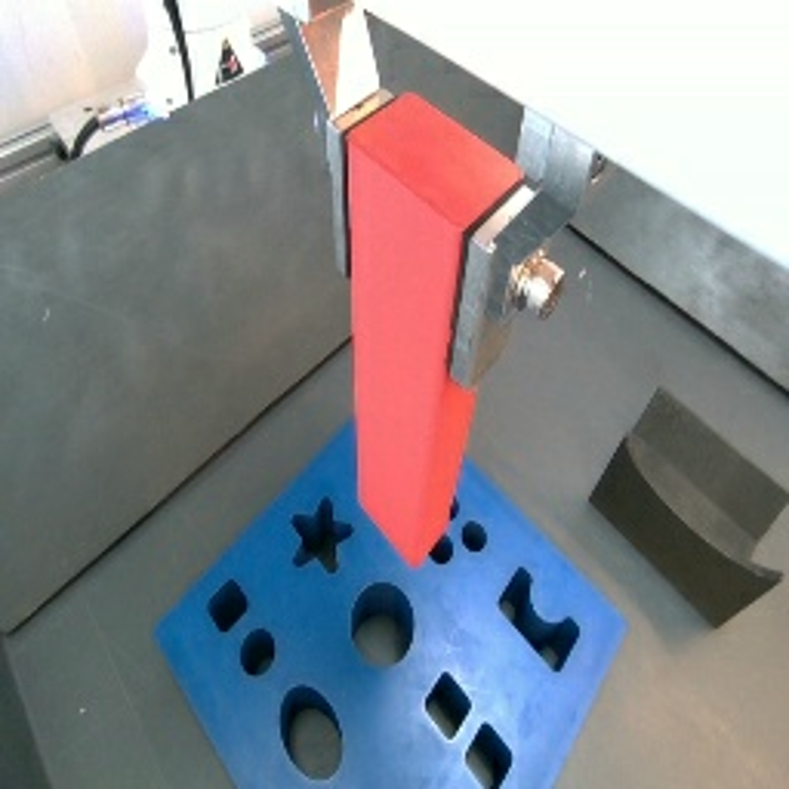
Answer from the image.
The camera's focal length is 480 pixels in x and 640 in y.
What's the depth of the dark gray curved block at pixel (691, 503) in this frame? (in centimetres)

It's 42.2 cm away.

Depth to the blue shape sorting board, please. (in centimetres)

Around 31.2 cm.

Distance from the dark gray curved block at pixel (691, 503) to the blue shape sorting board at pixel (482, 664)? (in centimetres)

About 24.3 cm, straight-line.

